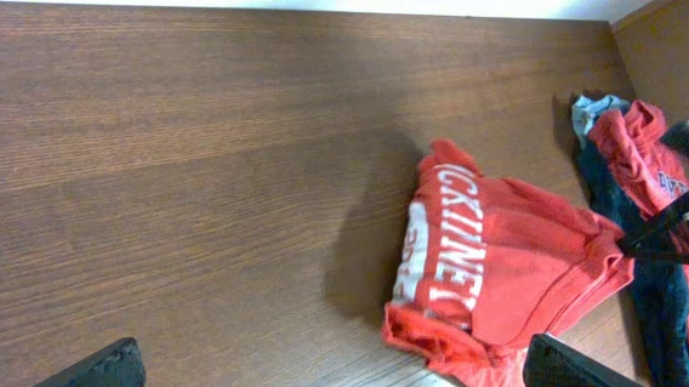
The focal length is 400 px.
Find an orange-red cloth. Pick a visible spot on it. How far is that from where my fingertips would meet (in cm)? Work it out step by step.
Where the fingertips would meet: at (333, 358), depth ≈ 9.5 cm
Orange-red cloth: at (512, 265), depth ≈ 38.5 cm
Ahead = object depth − fingertip depth = 38.5 − 9.5 = 29.0 cm
Right of the fingertips ≈ 17.3 cm
Down from the fingertips ≈ 1.1 cm
Distance = √(ahead² + right² + down²) = √(29.0² + 17.3² + 1.1²) = 33.8 cm
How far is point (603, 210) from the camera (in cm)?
61.7
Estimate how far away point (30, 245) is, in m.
0.277
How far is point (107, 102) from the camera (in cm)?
31.9
